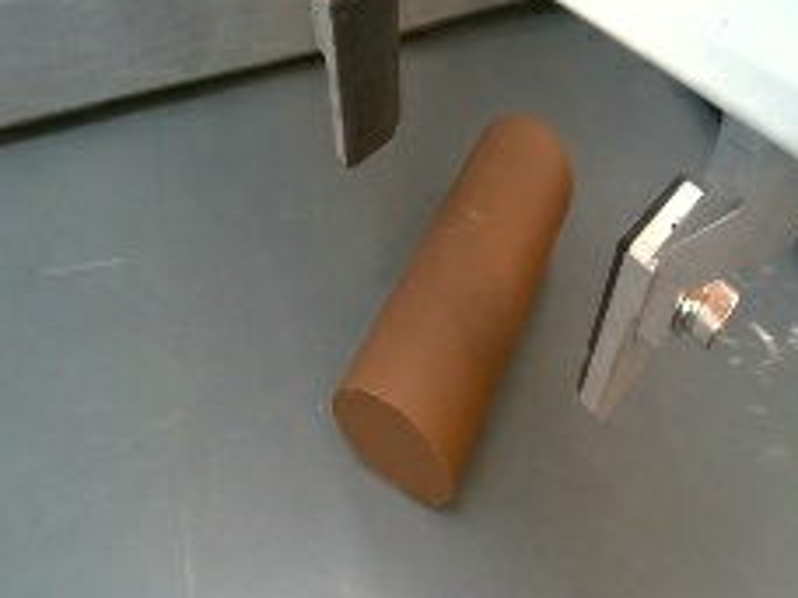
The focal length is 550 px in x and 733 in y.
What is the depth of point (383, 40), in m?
0.132
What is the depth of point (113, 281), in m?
0.211
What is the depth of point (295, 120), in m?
0.254
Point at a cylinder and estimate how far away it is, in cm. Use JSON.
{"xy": [411, 403], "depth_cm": 14.4}
